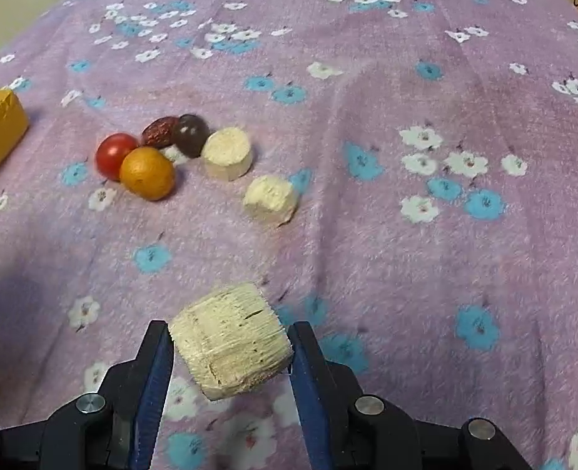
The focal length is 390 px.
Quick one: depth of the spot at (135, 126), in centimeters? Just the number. 25.7
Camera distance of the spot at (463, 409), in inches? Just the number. 5.4
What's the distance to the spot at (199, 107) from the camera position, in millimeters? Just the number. 260
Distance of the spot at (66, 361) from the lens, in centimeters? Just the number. 15.6
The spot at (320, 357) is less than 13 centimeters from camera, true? yes
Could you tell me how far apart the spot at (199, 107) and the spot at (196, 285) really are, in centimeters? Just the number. 14.3
